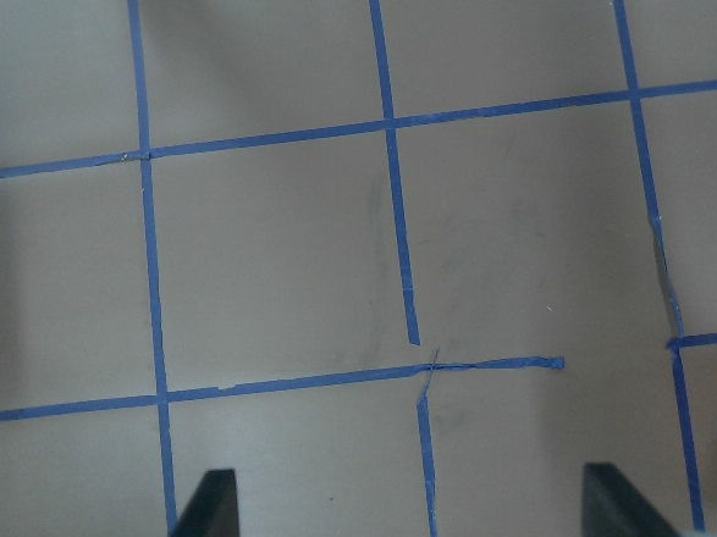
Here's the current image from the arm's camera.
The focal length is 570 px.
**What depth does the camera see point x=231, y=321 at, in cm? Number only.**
54.1

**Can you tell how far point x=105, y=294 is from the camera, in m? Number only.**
0.549

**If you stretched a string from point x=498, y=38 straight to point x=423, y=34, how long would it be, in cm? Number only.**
7.4

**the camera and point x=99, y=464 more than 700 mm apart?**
no

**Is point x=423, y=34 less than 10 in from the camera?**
no

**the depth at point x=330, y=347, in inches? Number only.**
21.0

